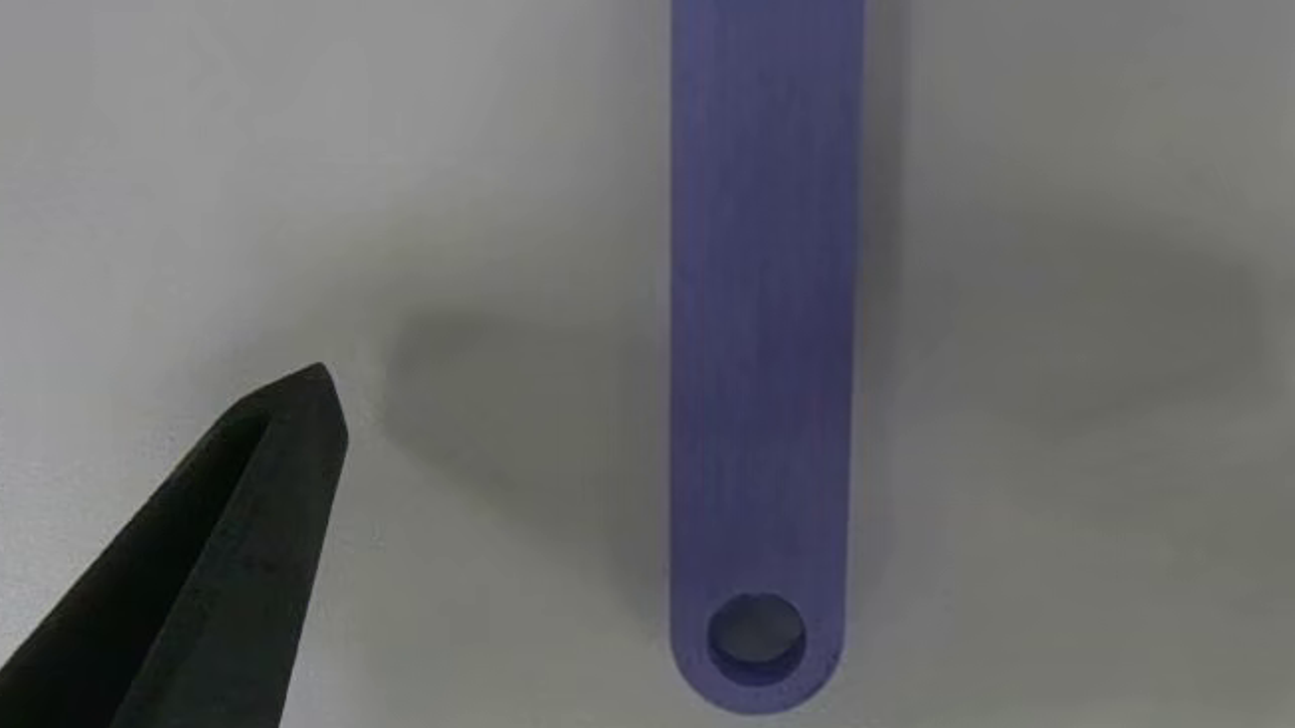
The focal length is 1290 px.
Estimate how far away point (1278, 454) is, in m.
0.14
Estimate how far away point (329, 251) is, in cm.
13.2
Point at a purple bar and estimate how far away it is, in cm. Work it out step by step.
Pixel: (770, 257)
Endpoints: (671, 253), (860, 254)
Span in pixels = sqrt((860 - 671)^2 + (254 - 253)^2) = 189 px
Real span: about 1.8 cm
Distance from the camera = focal length * real span / span in pixels = 1290 * 1.8 / 189 = 12.3 cm
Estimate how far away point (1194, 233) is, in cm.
13.1
